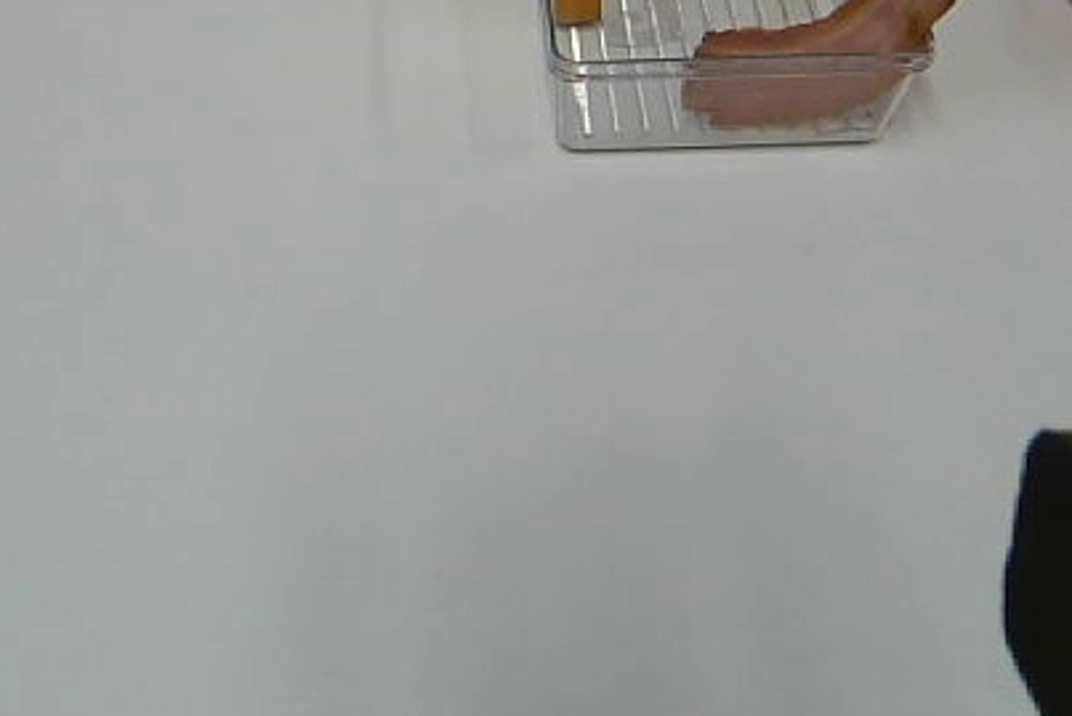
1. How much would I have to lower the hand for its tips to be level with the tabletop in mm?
247mm
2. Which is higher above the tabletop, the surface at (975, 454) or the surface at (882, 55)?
The surface at (882, 55)
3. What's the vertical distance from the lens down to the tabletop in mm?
360mm
